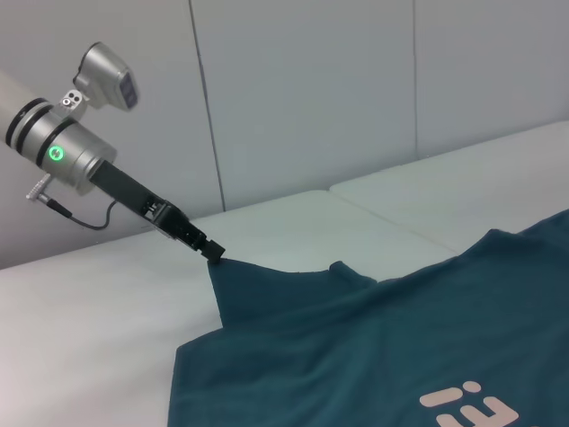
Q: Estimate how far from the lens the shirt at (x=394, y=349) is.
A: About 48.3 centimeters.
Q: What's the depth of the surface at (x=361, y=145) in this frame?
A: About 97.5 centimeters.
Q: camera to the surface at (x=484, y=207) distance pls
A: About 76.7 centimeters.
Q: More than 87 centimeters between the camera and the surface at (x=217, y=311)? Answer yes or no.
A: No.
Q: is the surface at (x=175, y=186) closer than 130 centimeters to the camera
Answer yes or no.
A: Yes.
